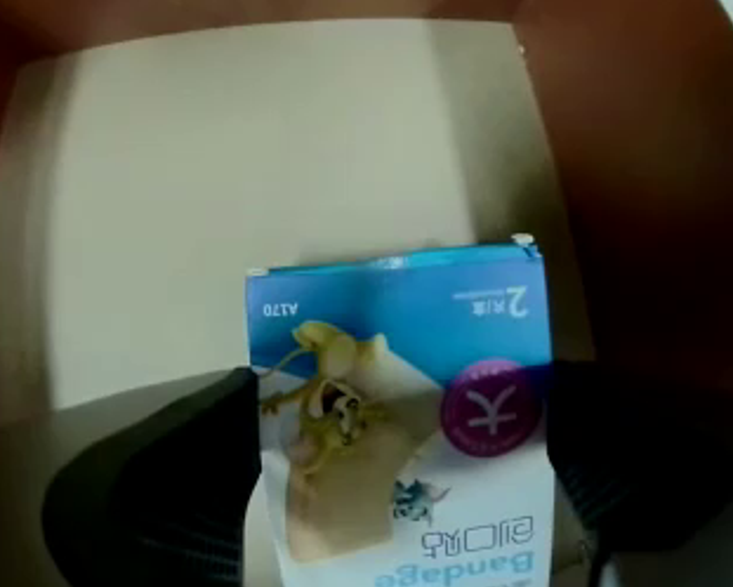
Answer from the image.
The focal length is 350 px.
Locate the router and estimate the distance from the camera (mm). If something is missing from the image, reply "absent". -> absent
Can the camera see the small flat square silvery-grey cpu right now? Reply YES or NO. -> NO
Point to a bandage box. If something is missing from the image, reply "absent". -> [399, 458]
